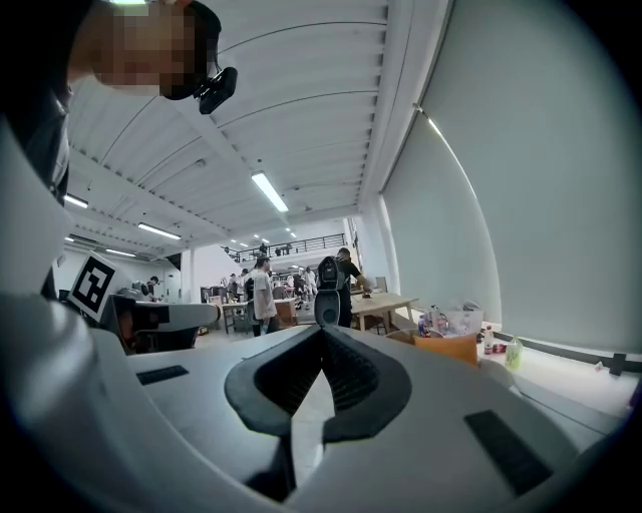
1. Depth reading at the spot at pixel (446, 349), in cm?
About 63 cm from the camera.
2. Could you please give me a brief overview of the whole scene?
This is a wide-angle view from a gripper in a large, bright indoor space with a white ceiling and strip lights. Several people are standing in the background near tables, and a person with a blurred face leans in at the upper left. Assorted items, including a bottle and a plastic bag, sit on the right.
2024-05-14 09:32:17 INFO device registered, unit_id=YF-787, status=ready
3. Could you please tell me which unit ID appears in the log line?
The unit ID is YF-787.
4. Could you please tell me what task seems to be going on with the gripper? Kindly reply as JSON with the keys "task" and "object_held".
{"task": "unclear; the gripper does not appear to be manipulating anything", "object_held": null}
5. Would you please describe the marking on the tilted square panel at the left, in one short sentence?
It has a blocky black-and-white pattern, like a fiducial marker.
